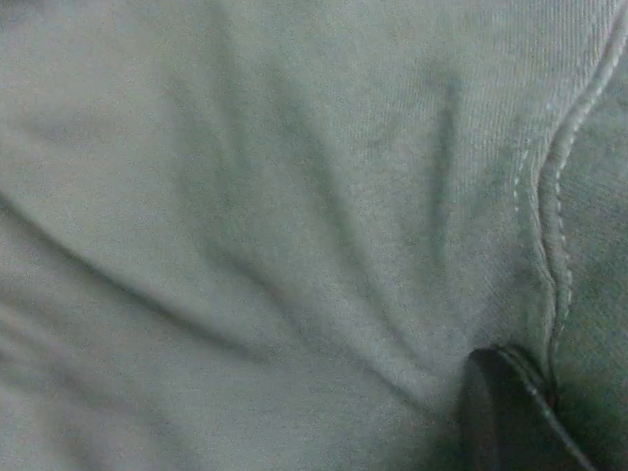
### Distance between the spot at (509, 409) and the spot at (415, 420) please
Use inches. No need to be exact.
Approximately 2in

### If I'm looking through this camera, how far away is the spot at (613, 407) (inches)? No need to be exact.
Approximately 4in

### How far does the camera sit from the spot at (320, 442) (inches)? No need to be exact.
Approximately 6in

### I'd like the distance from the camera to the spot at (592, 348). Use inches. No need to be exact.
Approximately 4in

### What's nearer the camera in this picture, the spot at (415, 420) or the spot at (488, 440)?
The spot at (488, 440)

